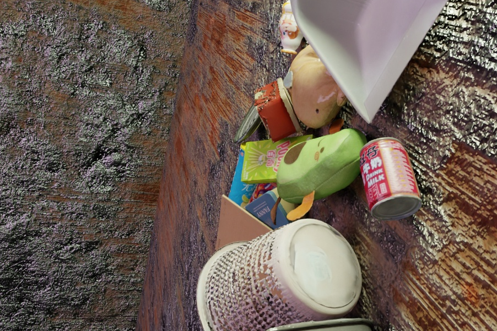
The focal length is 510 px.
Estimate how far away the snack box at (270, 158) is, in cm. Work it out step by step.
Opposite edges: (240, 145), (312, 137)
Physical span ~ 14.1 cm
Span in pixels = sqrt((312 - 240)**2 + (145 - 137)**2) = 72 px
Depth = focal length * physical span / span in pixels = 510 * 14.1 / 72 = 99.9 cm
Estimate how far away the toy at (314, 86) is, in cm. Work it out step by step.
Opposite edges: (293, 58), (334, 118)
Physical span ~ 12.5 cm
Span in pixels = sqrt((334 - 293)**2 + (118 - 58)**2) = 73 px
Depth = focal length * physical span / span in pixels = 510 * 12.5 / 73 = 87.3 cm
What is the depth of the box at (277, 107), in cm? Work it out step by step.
Opposite edges: (265, 84), (288, 136)
Physical span ~ 11.2 cm
Span in pixels = sqrt((288 - 265)**2 + (136 - 84)**2) = 57 px
Depth = focal length * physical span / span in pixels = 510 * 11.2 / 57 = 100.2 cm
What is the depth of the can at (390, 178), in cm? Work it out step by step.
Opposite edges: (379, 138), (398, 219)
Physical span ~ 11.0 cm
Span in pixels = sqrt((398 - 379)**2 + (219 - 138)**2) = 83 px
Depth = focal length * physical span / span in pixels = 510 * 11.0 / 83 = 67.6 cm
